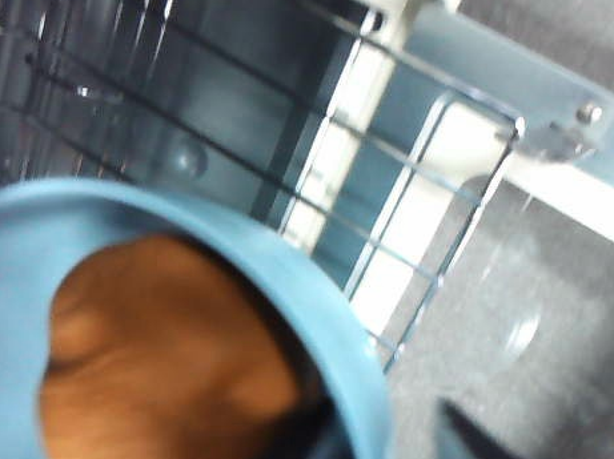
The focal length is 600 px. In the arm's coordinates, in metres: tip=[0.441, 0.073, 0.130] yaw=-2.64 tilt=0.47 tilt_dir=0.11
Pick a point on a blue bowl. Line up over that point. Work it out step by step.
Blue bowl: pixel (356, 379)
Where the gripper would land: (391, 411)
Gap right in the image ≈ 0.001 m
Gap up in the image ≈ 0.013 m
Image right, in the arm's axes = (cos(yaw), sin(yaw)) = (cos(-2.64), sin(-2.64)) = (-0.877, -0.481)
Image up, in the arm's axes = (-sin(yaw), cos(yaw)) = (0.481, -0.877)
Move = gap right · image right + gap up · image up = 0.001 · (-0.877, -0.481) + 0.013 · (0.481, -0.877) = (0.005, -0.012) m
Goal = tip + move = (0.441, 0.073) + (0.005, -0.012) = (0.446, 0.061) m
Distance to move = √(0.005² + (-0.012)²) = 0.013 m
Lined up before moving (within 0.02 m)? 0.013 < 0.02, so yes
